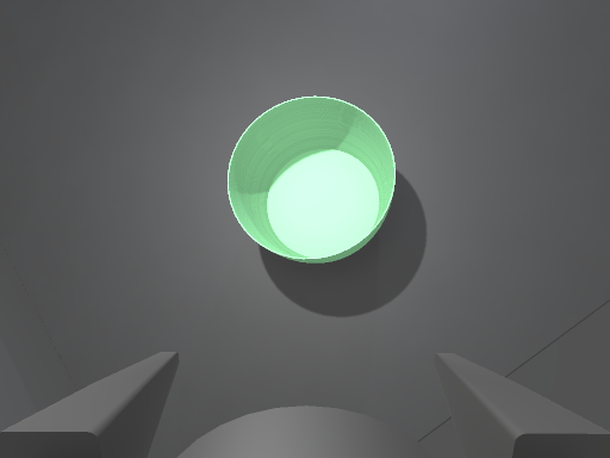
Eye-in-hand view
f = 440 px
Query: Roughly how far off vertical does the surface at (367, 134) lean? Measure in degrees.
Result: 5
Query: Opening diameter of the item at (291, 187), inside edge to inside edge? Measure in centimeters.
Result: 17.8
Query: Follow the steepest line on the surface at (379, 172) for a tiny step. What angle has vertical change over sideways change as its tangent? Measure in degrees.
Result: 78
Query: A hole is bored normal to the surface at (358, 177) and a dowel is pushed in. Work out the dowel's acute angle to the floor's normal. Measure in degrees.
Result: 0
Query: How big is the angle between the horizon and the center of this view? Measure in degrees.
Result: 75
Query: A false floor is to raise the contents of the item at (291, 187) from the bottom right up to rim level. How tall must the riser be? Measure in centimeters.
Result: 11.5
